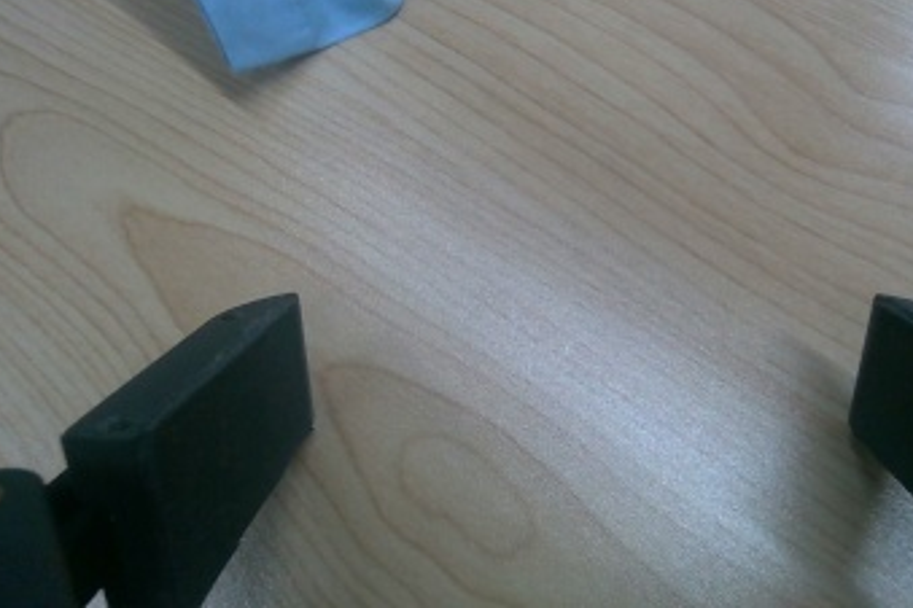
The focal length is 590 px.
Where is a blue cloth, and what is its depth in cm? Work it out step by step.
Location: (284, 9)
Opposite edges: (206, 17), (389, 17)
Span in pixels = 389 - 206 = 183 px
Actual span ≈ 4.0 cm
Distance from the camera = focal length × actual span / span in pixels = 590 × 4.0 / 183 = 12.9 cm
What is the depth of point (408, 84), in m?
0.13
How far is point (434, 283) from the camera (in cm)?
11.1
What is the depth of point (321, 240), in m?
0.12
